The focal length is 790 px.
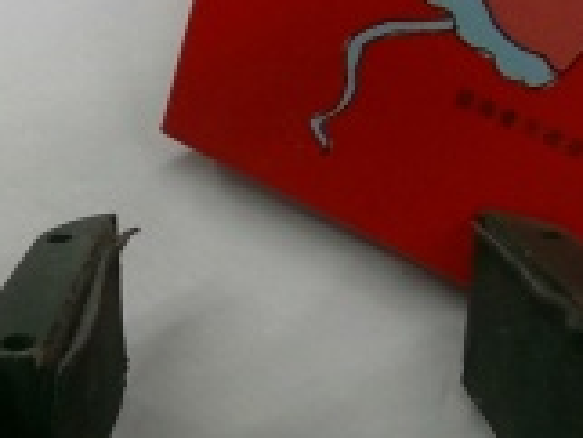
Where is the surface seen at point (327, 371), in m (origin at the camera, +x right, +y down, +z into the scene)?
(0.005, 0.022, 0.113)

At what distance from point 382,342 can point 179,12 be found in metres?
0.070

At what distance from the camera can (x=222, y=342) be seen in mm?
115

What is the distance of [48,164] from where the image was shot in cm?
12.8

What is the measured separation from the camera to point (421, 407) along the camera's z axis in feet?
0.365

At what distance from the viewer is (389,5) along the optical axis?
0.091 meters

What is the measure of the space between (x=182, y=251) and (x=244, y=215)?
0.011m

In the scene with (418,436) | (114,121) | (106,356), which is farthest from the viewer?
(114,121)

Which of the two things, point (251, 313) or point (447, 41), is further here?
point (251, 313)

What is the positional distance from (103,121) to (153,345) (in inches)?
1.62

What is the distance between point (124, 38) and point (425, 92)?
6.8cm

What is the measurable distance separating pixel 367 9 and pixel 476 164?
22 millimetres

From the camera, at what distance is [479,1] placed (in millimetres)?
87

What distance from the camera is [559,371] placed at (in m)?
0.075

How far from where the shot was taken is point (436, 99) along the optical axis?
93mm

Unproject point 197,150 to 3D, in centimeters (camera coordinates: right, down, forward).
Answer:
(-1.5, -1.1, 12.1)

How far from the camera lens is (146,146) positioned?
13.0cm

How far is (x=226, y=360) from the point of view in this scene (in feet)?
0.374

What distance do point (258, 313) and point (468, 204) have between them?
0.037 metres

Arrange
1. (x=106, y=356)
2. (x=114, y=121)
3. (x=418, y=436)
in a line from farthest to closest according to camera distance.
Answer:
(x=114, y=121), (x=418, y=436), (x=106, y=356)

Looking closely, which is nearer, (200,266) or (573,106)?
(573,106)

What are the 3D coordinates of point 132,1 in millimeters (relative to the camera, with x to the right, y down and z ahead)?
(-30, -40, 144)

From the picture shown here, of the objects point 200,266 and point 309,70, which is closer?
point 309,70
